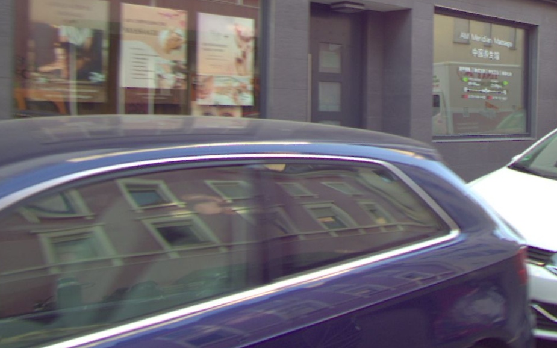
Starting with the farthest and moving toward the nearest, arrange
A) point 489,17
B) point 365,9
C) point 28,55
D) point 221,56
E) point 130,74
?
point 489,17 → point 365,9 → point 221,56 → point 130,74 → point 28,55

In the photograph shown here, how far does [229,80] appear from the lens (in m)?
5.89

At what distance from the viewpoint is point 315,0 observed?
22.4ft

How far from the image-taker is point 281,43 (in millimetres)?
5979

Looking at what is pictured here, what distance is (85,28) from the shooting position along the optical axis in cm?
520

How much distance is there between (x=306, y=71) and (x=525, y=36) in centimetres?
425

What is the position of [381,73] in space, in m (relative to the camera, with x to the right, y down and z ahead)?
(1.31, -1.22, 7.42)

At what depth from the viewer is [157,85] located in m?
5.53

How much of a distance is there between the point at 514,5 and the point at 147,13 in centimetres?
527

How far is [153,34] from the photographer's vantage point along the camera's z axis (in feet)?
17.9

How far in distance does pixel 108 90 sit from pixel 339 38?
2949 millimetres

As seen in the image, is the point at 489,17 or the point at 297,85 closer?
the point at 297,85

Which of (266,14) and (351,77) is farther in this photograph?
(351,77)

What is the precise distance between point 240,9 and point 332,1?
1.39 meters

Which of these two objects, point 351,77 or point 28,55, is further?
point 351,77

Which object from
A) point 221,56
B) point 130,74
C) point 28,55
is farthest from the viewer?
point 221,56

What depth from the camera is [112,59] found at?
543 centimetres

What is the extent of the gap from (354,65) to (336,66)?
0.98ft

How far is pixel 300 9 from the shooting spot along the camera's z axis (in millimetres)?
6057

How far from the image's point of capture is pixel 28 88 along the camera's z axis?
5.02 meters

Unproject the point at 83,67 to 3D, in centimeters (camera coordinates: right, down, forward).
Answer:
(-160, -86, 514)

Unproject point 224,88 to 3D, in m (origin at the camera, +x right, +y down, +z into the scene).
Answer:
(-0.51, -0.81, 5.90)

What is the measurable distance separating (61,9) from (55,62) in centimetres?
42
